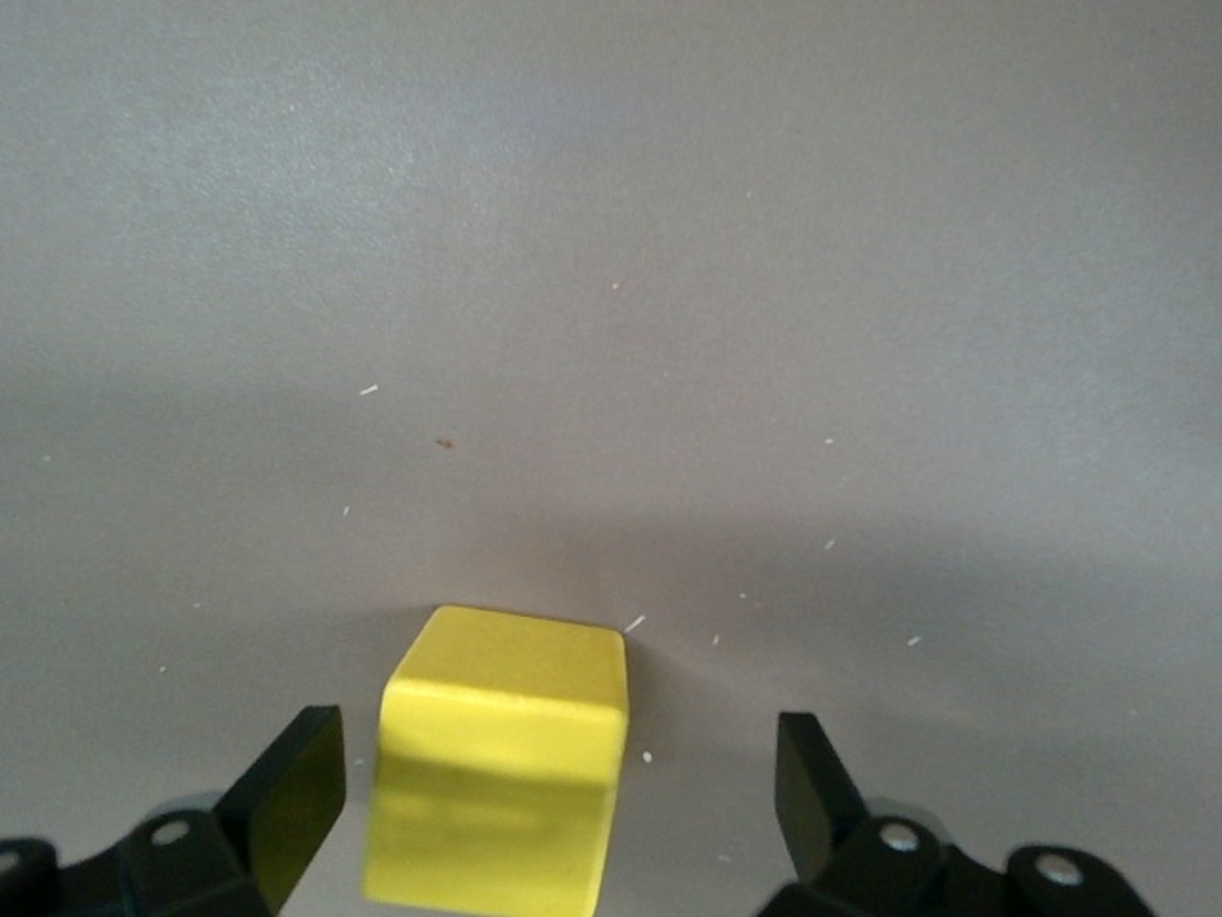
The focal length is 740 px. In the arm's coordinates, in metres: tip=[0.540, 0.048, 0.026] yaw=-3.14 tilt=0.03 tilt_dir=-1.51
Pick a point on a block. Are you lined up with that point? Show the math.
Block: pixel (501, 774)
Where the gripper would land: (567, 730)
Offset right in the image ~ -0.013 m
Offset up in the image ~ -0.002 m
Image right, in the arm's axes = (cos(yaw), sin(yaw)) = (cos(-3.14), sin(-3.14)) = (-1.000, -0.002)
Image up, in the arm's axes = (-sin(yaw), cos(yaw)) = (0.002, -1.000)
Move = offset right * image right + offset up * image up = -0.013 * (-1.000, -0.002) + (-0.002) * (0.002, -1.000) = (0.013, 0.002) m
Goal = tip + move = (0.540, 0.048) + (0.013, 0.002) = (0.553, 0.050) m
Length of the move = sqrt(0.013**2 + 0.002**2) = 0.013 m
Lined up (within 0.02 m)? 0.013 < 0.02, so yes
